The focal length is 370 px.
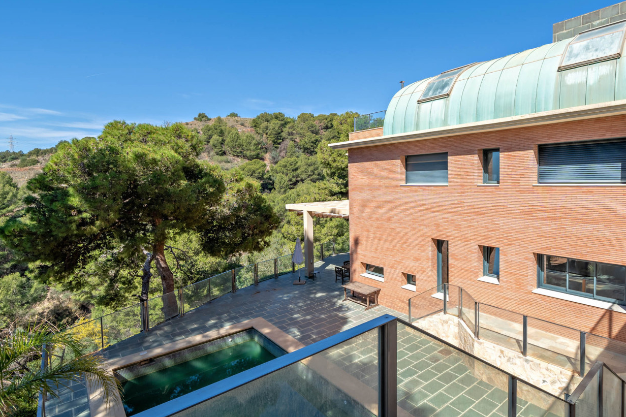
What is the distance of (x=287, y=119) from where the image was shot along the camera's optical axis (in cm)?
6221

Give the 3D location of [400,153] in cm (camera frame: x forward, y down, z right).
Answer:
(1140, -176, 275)

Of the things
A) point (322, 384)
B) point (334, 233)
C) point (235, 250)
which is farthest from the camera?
point (334, 233)

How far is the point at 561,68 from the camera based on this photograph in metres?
8.31

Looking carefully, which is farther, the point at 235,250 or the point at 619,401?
the point at 235,250

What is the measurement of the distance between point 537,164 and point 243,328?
8.63m

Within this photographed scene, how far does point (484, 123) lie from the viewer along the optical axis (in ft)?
28.9

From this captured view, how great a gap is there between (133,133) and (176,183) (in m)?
2.65

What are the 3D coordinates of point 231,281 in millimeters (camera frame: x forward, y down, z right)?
(13810, 2624, -2965)

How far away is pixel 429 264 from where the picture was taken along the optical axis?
427 inches

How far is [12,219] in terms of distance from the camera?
33.6 feet

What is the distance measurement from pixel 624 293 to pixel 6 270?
102ft

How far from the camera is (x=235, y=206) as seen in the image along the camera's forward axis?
43.8 ft

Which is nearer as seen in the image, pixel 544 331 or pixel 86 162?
pixel 544 331

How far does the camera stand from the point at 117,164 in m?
10.4

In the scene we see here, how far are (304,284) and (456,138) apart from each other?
7.96m

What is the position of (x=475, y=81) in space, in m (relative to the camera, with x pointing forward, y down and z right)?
(9.97, -3.59, 4.55)

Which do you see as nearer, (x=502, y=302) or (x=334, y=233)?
(x=502, y=302)

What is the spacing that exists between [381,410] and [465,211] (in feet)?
28.7

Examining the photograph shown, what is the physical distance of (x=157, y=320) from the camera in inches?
449

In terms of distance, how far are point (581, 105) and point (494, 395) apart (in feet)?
25.9

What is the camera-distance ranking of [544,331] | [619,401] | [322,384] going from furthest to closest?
[544,331] → [619,401] → [322,384]

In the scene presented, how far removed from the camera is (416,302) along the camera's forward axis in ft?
28.1
